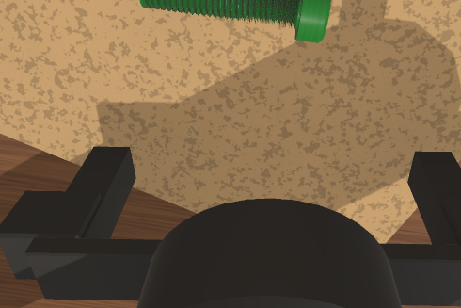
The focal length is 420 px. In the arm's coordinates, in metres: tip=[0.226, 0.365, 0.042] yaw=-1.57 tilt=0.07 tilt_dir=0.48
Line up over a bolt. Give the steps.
Bolt: at (240, 3)
Spot straight below the gripper: (273, 142)
Offset right in the image ≈ -0.011 m
Offset up in the image ≈ 0.061 m
Image right, in the arm's axes = (cos(yaw), sin(yaw)) = (cos(-1.57), sin(-1.57)) = (0.001, -1.000)
Image up, in the arm's axes = (-sin(yaw), cos(yaw)) = (1.000, 0.001)
Move = offset right * image right + offset up * image up = -0.011 * (0.001, -1.000) + 0.061 * (1.000, 0.001) = (0.061, 0.011) m
Target = tip + move = (0.226, 0.365) + (0.061, 0.011) = (0.287, 0.376) m
Distance to move = sqrt(0.061^2 + 0.011^2) = 0.062 m
Lined up to begin with (within 0.02 m)? 0.062 >= 0.02, so no
